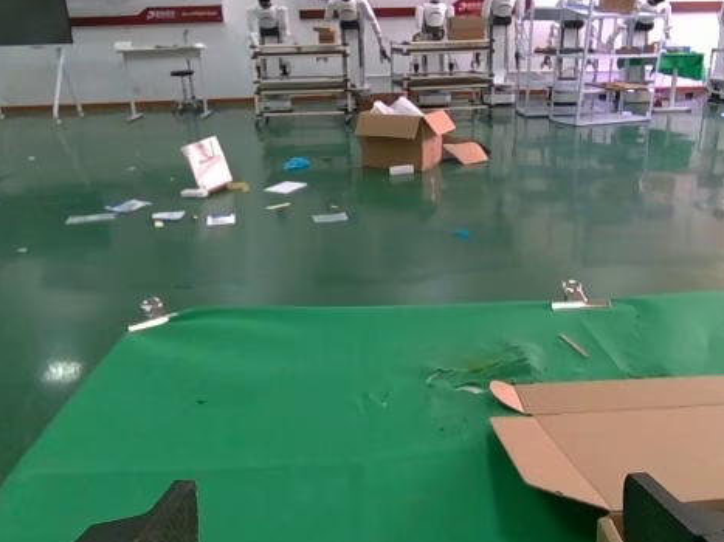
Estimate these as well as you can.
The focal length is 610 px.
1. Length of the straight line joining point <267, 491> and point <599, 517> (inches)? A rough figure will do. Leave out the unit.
11
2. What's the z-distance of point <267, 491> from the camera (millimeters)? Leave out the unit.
526
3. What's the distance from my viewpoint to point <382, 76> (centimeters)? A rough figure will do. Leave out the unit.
568
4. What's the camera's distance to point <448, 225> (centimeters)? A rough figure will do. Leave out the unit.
326
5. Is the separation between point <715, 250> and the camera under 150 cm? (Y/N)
N
